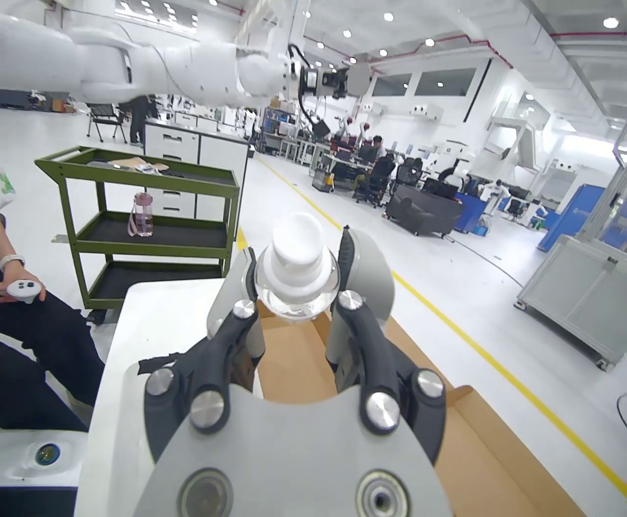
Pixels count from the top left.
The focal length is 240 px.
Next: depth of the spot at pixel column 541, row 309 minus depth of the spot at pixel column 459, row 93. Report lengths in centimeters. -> -317 cm
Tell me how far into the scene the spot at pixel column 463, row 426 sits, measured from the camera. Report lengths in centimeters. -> 44 cm
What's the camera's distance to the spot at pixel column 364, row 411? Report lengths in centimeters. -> 6 cm
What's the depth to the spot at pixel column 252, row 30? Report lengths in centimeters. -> 535 cm
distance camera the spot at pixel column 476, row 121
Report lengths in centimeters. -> 497 cm
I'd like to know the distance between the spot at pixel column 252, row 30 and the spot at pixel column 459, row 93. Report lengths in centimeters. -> 514 cm
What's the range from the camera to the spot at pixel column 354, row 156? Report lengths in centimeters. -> 488 cm
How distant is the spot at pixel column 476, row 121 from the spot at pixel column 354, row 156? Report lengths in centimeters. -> 296 cm
